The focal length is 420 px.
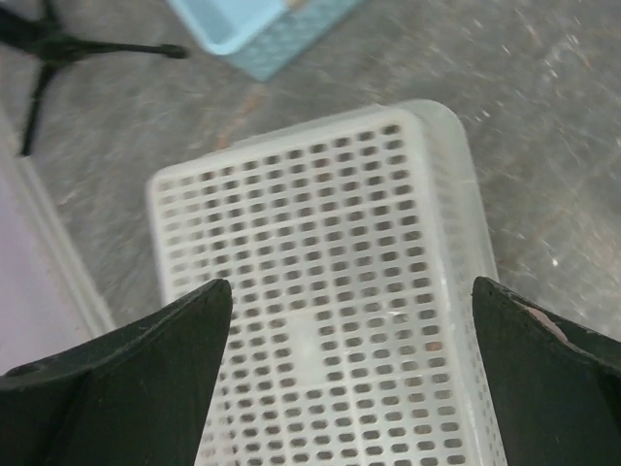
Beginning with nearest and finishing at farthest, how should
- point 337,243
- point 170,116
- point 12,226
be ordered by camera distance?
point 337,243 < point 170,116 < point 12,226

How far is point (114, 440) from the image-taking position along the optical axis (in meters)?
0.080

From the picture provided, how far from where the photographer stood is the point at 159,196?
0.986 ft

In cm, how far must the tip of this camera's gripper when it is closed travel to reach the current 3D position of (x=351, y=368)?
12.2

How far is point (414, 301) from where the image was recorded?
0.806 feet

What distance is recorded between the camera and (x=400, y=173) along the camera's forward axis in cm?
25.5

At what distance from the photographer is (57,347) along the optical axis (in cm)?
46.3

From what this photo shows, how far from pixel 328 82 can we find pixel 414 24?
8.9 centimetres

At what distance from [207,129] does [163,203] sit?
13.4 centimetres

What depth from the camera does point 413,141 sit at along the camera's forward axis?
0.816 ft

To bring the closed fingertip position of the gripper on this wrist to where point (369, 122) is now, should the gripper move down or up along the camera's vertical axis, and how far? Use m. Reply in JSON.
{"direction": "up", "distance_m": 0.087}

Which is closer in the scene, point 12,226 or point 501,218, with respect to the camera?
point 501,218

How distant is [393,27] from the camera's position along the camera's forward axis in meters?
0.358

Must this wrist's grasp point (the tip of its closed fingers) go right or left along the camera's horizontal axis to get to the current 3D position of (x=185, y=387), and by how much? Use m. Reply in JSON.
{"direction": "left", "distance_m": 0.046}

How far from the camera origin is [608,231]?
0.982 ft

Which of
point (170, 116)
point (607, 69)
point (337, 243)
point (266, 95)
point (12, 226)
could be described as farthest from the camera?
point (12, 226)

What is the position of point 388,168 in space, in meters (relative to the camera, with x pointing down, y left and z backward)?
(-0.039, -0.048, -0.254)

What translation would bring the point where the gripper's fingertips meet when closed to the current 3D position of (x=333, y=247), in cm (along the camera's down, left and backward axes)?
(-1.0, -0.1, -11.4)

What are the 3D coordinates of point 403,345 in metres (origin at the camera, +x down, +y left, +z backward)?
(0.068, -0.056, -0.248)

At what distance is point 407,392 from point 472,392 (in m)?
0.038

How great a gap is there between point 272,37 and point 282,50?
26mm

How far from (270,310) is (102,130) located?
0.294m

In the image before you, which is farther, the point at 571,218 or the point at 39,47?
the point at 39,47

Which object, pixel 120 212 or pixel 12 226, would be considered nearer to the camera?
pixel 120 212

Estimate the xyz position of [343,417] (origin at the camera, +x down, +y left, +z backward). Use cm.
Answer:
(11.4, -2.1, -25.7)

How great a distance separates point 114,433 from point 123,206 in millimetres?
387

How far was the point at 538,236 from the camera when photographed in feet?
1.033
